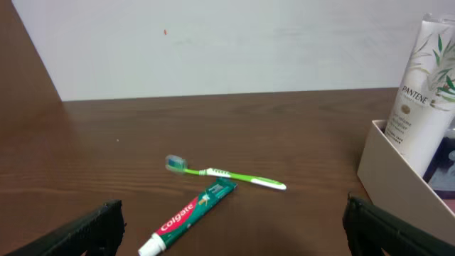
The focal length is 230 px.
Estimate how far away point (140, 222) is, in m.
0.296
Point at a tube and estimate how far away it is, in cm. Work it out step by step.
Pixel: (178, 225)
Endpoints: (180, 211), (192, 224)
Apparent span = sqrt((192 - 180)**2 + (224 - 211)**2) = 18 px
Physical span ~ 2.2 cm
Depth = focal length * physical span / apparent span = 230 * 2.2 / 18 = 28.1 cm
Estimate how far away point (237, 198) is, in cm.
31.8
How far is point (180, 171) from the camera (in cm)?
36.8
